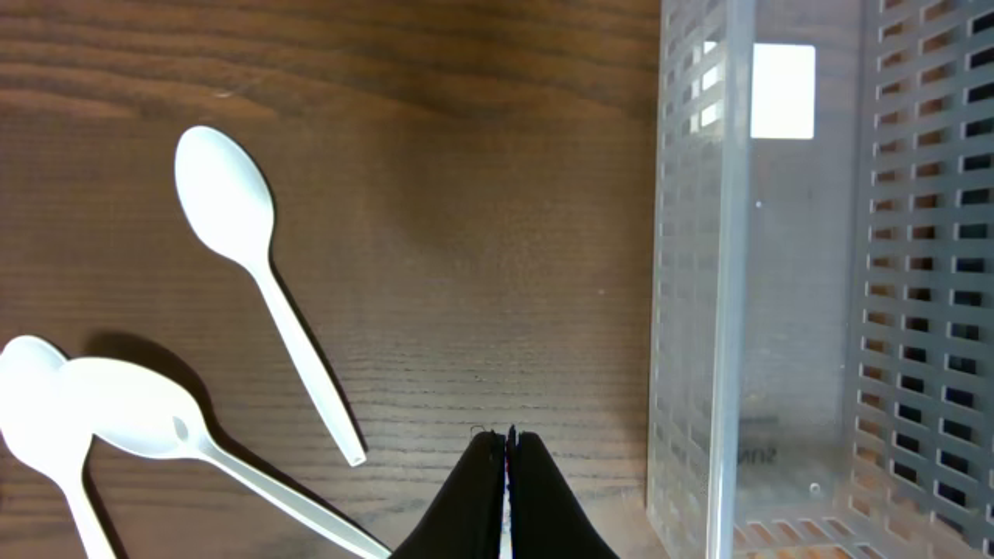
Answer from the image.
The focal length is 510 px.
Distance from the end of the fingers to the white spoon at (47,435), please. Tell me briefly.
23.8 cm, roughly.
